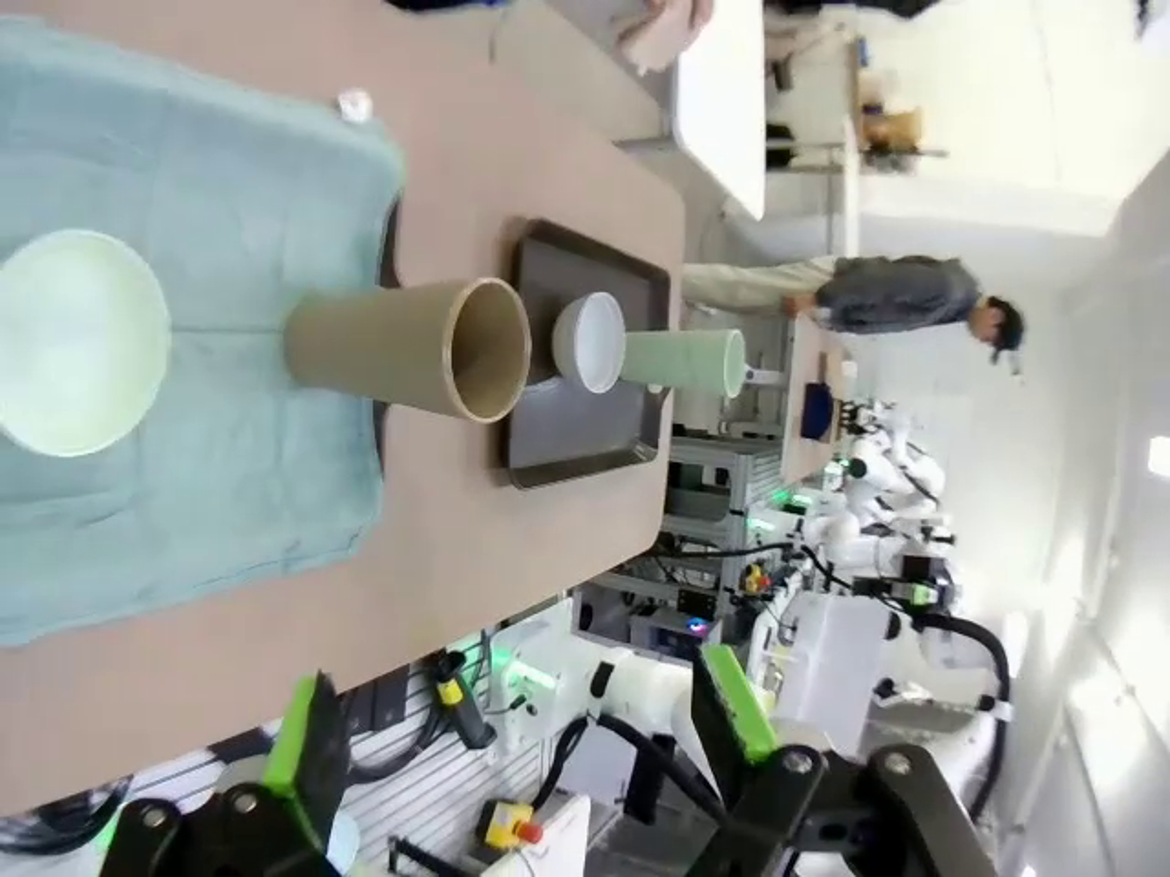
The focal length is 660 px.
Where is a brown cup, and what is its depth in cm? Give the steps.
Position in the image: (412, 348)
Endpoints: (407, 287), (407, 406)
Span in pixels = 406 - 287 = 119 px
Real span ~ 7.2 cm
Depth = focal length * real span / span in pixels = 660 * 7.2 / 119 = 39.9 cm
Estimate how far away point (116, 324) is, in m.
0.31
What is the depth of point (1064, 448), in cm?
430.5
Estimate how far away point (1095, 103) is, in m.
2.85
